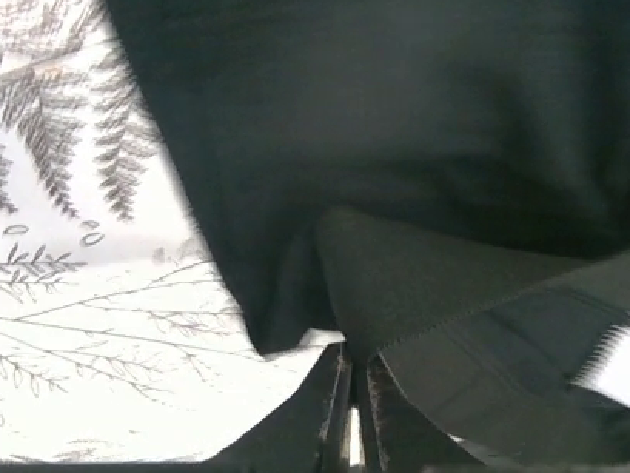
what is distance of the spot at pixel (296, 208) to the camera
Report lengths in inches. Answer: Its depth is about 7 in.
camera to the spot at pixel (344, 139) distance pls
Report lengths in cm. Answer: Somewhere near 16 cm.
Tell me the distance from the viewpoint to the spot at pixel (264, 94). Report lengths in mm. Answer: I'd estimate 146 mm.
